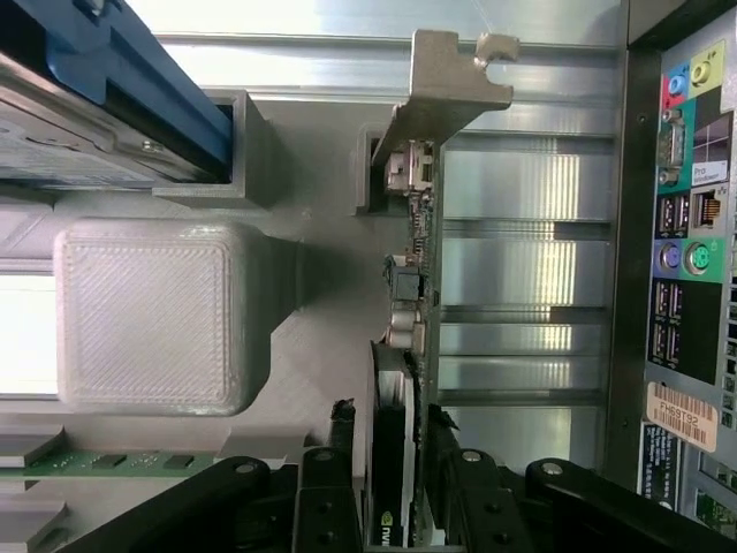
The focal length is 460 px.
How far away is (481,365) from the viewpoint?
0.215m

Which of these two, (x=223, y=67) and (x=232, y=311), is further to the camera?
(x=223, y=67)

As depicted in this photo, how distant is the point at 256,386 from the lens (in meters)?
0.069

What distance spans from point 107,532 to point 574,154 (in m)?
0.218

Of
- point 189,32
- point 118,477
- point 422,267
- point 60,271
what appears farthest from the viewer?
point 189,32

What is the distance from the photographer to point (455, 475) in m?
0.097

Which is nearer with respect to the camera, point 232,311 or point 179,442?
point 232,311

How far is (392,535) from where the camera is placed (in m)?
0.130

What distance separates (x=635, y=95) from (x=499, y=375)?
0.136 meters

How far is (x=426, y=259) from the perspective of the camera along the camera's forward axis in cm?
13.2

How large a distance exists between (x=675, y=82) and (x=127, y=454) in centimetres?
28.1

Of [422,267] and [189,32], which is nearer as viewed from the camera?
[422,267]

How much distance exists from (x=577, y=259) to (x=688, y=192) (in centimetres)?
5.2

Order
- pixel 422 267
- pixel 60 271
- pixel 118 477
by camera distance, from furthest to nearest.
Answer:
pixel 118 477
pixel 422 267
pixel 60 271

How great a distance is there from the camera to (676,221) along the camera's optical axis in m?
0.181

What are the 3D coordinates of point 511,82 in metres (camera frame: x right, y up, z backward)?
(0.066, 0.091, -0.207)

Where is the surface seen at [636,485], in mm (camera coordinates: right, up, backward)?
(122, -92, -203)

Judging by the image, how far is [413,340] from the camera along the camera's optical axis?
5.07 inches

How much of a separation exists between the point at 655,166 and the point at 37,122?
216mm

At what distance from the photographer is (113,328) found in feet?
0.203

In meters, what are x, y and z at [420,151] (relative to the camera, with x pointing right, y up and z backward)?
(0.015, 0.036, -0.123)

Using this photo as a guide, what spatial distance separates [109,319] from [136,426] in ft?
0.554

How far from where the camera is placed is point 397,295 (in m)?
0.136
